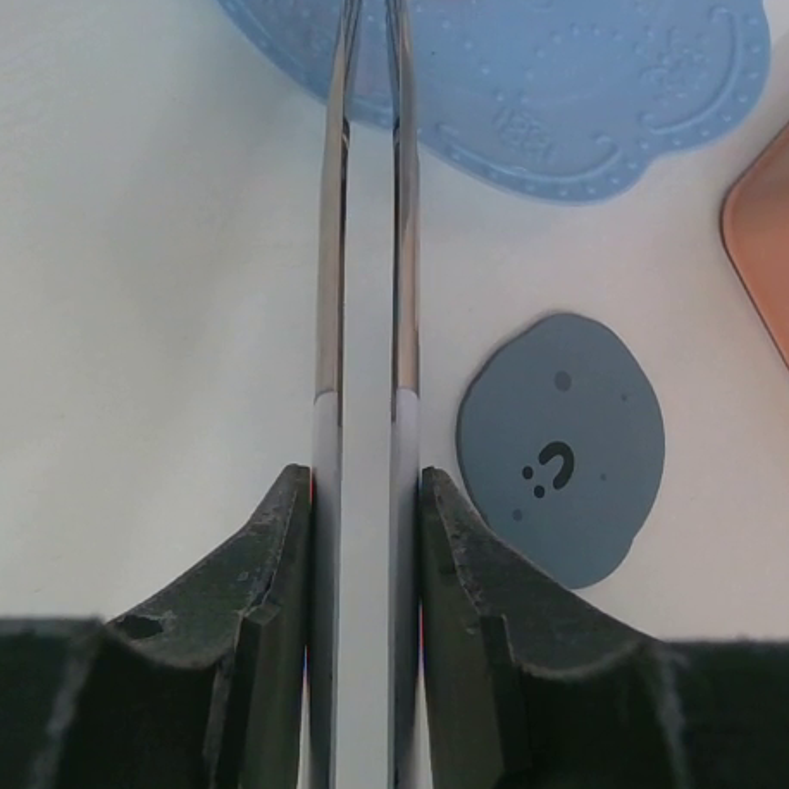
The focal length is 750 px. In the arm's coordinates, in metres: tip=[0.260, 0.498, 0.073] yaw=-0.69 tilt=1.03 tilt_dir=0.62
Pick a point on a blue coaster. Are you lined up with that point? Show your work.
Blue coaster: pixel (583, 78)
Where the gripper would land if lowered vertically: (279, 476)
Error right in the image ~ 0.109 m
Error up in the image ~ 0.139 m
Image right, in the arm's axes = (cos(yaw), sin(yaw)) = (cos(-0.69), sin(-0.69)) = (0.771, -0.637)
Image up, in the arm's axes = (-sin(yaw), cos(yaw)) = (0.637, 0.771)
Move = error right * image right + error up * image up = 0.109 * (0.771, -0.637) + 0.139 * (0.637, 0.771) = (0.173, 0.038) m
Goal = tip + move = (0.260, 0.498) + (0.173, 0.038) = (0.433, 0.536) m
Distance to move = sqrt(0.173**2 + 0.038**2) = 0.177 m
Lined up (within 0.02 m)? 0.177 >= 0.02, so no
